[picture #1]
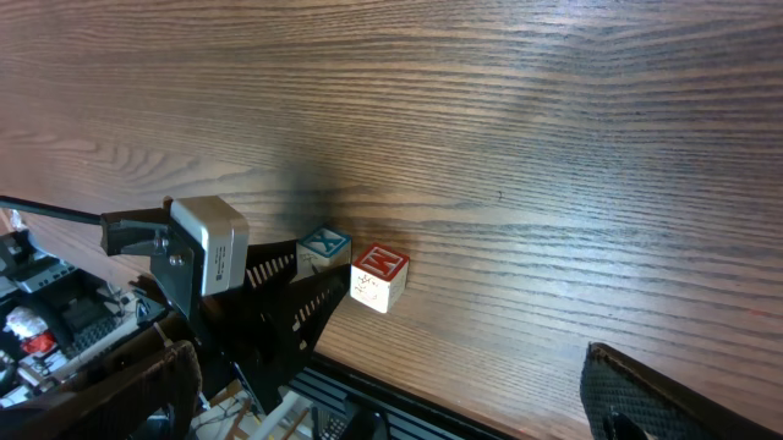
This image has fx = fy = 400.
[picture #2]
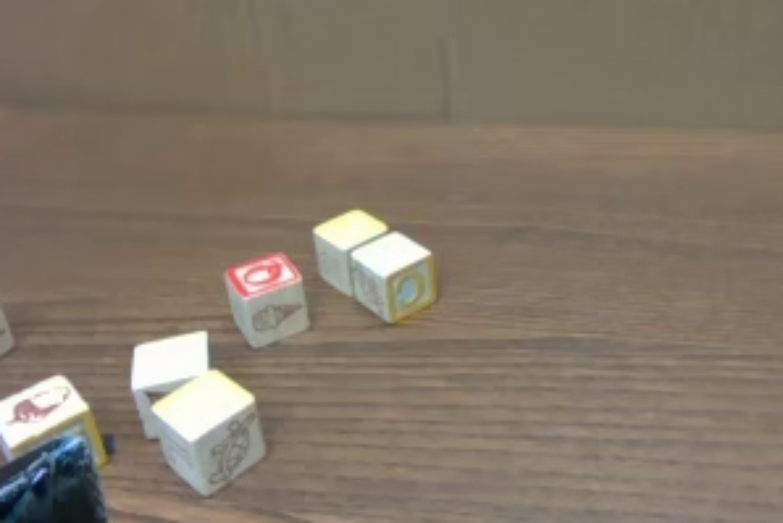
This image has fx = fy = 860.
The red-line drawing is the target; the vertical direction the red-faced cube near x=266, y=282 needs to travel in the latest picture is down.
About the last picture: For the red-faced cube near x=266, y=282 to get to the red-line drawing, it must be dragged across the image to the left.
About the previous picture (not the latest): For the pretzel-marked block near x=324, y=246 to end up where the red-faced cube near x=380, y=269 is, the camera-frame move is 0.041 m to the right, 0.014 m down and 0.025 m back.
